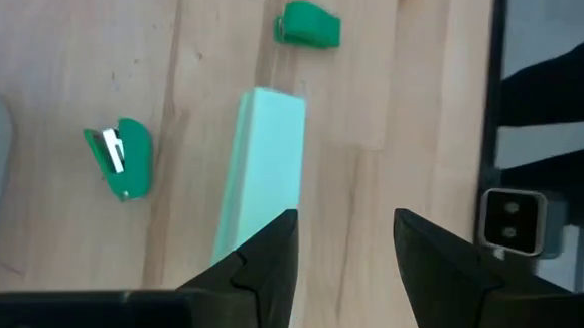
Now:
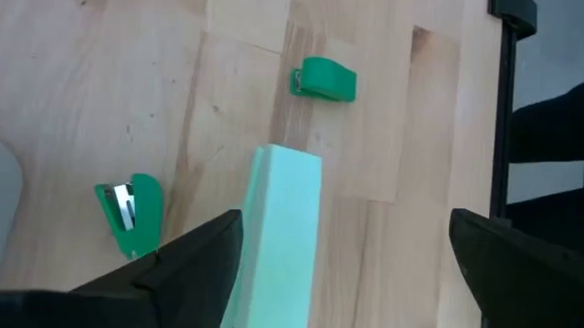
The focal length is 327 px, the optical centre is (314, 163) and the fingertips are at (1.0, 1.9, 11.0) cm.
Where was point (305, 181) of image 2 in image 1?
[288, 121]
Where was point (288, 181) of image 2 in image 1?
[271, 121]
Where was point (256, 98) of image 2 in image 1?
[240, 44]
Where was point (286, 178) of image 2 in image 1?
[269, 118]
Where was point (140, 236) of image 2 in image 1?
[130, 178]
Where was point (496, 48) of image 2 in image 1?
out of view
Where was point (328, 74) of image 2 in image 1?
[312, 20]
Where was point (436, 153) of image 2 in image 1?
[425, 102]
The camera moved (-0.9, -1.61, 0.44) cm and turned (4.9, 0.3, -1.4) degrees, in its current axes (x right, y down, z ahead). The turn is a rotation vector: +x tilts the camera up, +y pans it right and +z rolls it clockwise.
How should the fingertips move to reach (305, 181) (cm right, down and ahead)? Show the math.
In image 1: (288, 121)
Lens distortion: small
Without the rotation = (288, 121) rotated by (-4.9, -0.3, 1.4) degrees = (287, 149)
Parallax in y = 149 − 181 = -32 px
Pixels from centre = 149 − 163 = -14 px
Depth = (focal length × move down − pixels from centre × move ahead) / parallax = (327 × (-1.61) − (-14) × 0.44) / (-32) = (-526.47 − (-6.16)) / (-32) = -520.31 / (-32) = 16.3 cm
Right of the camera = (x − centre x) × depth / focal length = (305 − 314) × 16.3 / 327 = -0.4 cm
Down from the camera = (y − centre y) × depth / focal length = (181 − 163) × 16.3 / 327 = 0.9 cm
Offset = (right, down, depth) − fingertips = (-0.4, 0.9, 16.3) − (1.0, 1.9, 11.0) = (-1.4, -1.0, 5.3) cm
If I closed now, would that point be between the fingertips? no
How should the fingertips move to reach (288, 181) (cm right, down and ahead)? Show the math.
In image 1: (271, 121)
Lens distortion: small
Without the rotation = (271, 121) rotated by (-4.9, -0.3, 1.4) degrees = (270, 148)
Parallax in y = 148 − 181 = -33 px
Pixels from centre = 148 − 163 = -15 px
Depth = (focal length × move down − pixels from centre × move ahead) / parallax = (327 × (-1.61) − (-15) × 0.44) / (-33) = (-526.47 − (-6.6)) / (-33) = -519.87 / (-33) = 15.8 cm
Right of the camera = (x − centre x) × depth / focal length = (288 − 314) × 15.8 / 327 = -1.3 cm
Down from the camera = (y − centre y) × depth / focal length = (181 − 163) × 15.8 / 327 = 0.9 cm
Offset = (right, down, depth) − fingertips = (-1.3, 0.9, 15.8) − (1.0, 1.9, 11.0) = (-2.3, -1.0, 4.8) cm
If I closed now, would that point be between the fingertips? no
